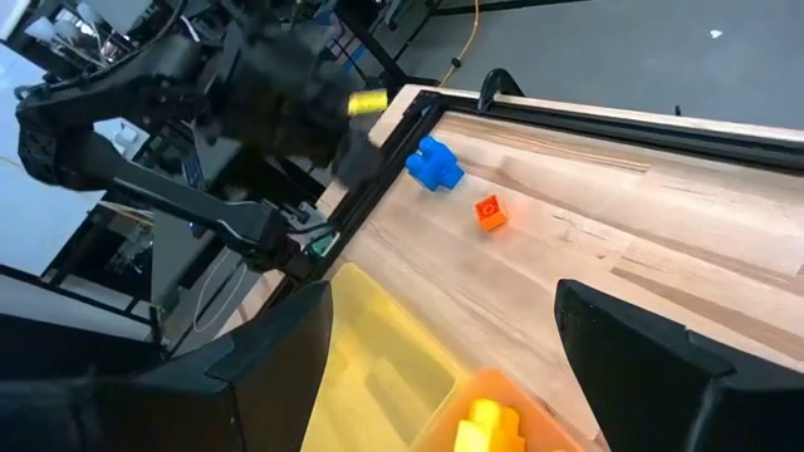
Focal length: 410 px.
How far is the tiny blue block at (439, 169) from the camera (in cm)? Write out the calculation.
True size ≈ 7.4 cm
Edge pixels: (417, 152), (457, 183)
Size in pixels = sqrt((457 - 417)^2 + (183 - 152)^2) = 51 px
Depth = focal length * true size / size in pixels = 410 * 7.4 / 51 = 59.5 cm
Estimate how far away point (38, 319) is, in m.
2.659
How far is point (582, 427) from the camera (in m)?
0.339
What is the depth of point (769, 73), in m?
1.235
